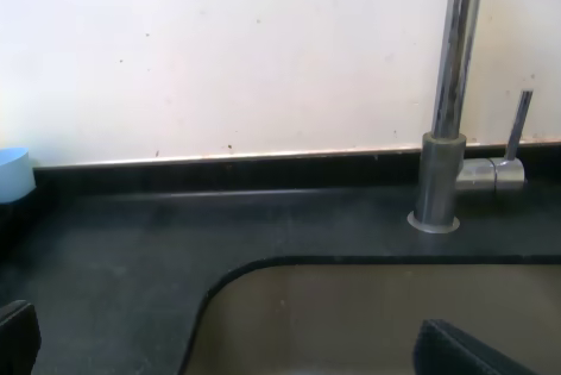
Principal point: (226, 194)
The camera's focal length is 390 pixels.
- Using the camera's axis convention (x right, y down, z forward), give the vector in millimetres that goes from the gripper's fingertips to the faucet.
= (212, -54, 268)
